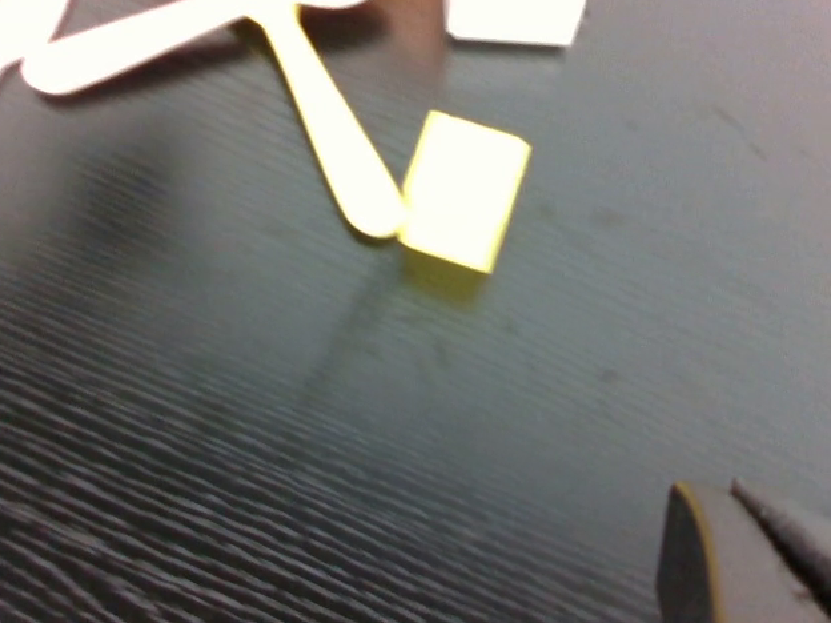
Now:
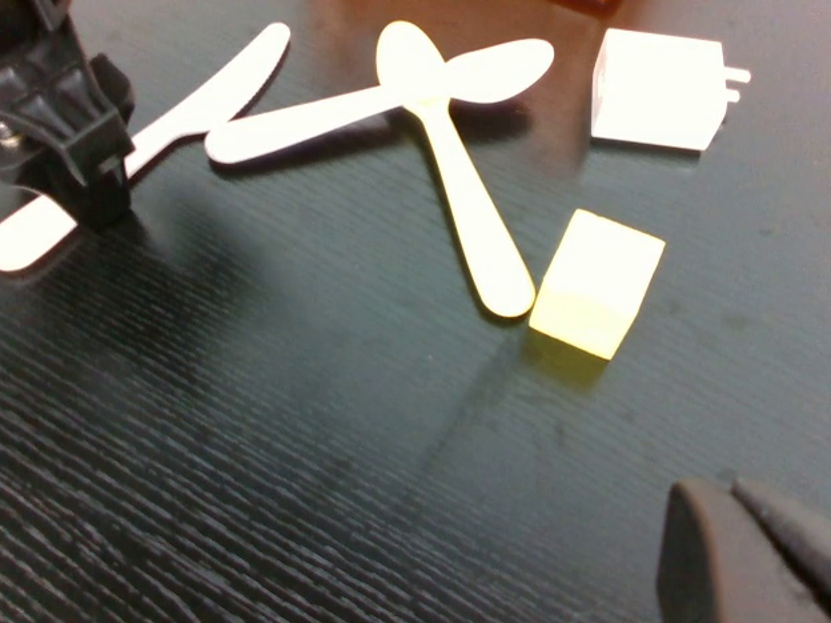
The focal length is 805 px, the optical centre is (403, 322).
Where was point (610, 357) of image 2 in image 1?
[487, 269]
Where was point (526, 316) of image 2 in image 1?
[398, 233]
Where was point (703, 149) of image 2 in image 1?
[567, 44]
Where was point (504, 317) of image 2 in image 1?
[375, 237]
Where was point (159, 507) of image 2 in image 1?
[19, 476]
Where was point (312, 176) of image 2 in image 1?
[155, 100]
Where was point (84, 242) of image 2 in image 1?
out of view
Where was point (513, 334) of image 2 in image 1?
[386, 254]
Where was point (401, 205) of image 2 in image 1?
[257, 126]
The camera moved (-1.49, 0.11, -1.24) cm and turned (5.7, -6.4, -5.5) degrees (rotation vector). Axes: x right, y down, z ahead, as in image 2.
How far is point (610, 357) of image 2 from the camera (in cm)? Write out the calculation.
In image 1: (487, 269)
Lens distortion: small
With the camera's turn undone = (487, 269) rotated by (-5.7, 6.4, 5.5) degrees = (580, 362)
Disparity in x = 580 - 610 = -30 px
Pixels from centre = 580 - 403 = 177 px
Depth = (focal length * move right - pixels from centre * move ahead) / disparity = (805 * (-1.49) - 177 * (-1.24)) / (-30) = (-1199.45 - (-219.48)) / (-30) = -979.97 / (-30) = 32.7 cm
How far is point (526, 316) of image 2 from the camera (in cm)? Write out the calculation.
In image 1: (398, 233)
Lens distortion: small
With the camera's turn undone = (398, 233) rotated by (-5.7, 6.4, 5.5) degrees = (493, 317)
Disparity in x = 493 - 526 = -33 px
Pixels from centre = 493 - 403 = 90 px
Depth = (focal length * move right - pixels from centre * move ahead) / disparity = (805 * (-1.49) - 90 * (-1.24)) / (-33) = (-1199.45 - (-111.6)) / (-33) = -1087.85 / (-33) = 33.0 cm
